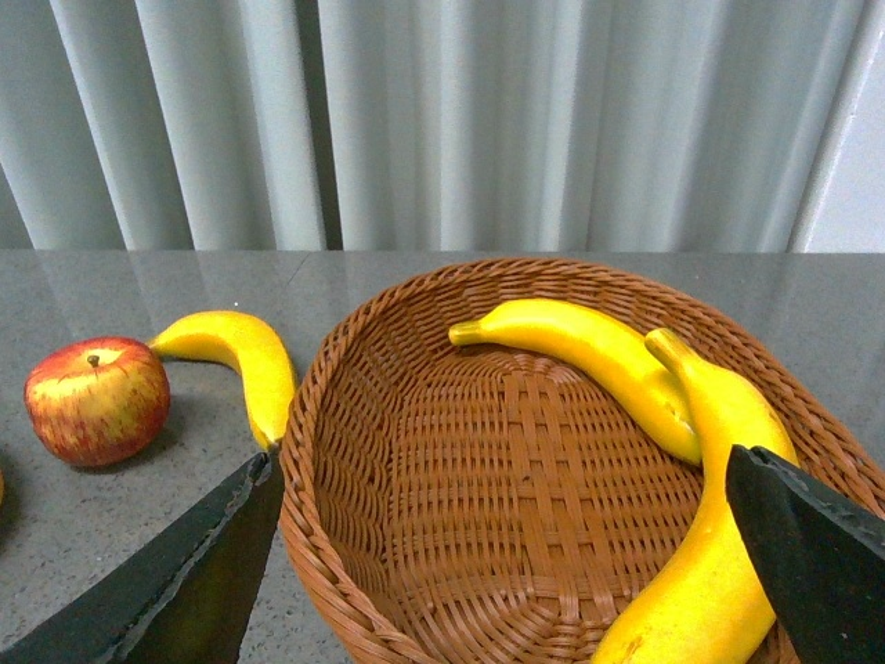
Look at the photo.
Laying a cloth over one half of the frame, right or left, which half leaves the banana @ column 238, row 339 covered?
left
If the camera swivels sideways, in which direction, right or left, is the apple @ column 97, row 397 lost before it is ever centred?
right
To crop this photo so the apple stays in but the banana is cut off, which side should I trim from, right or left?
right
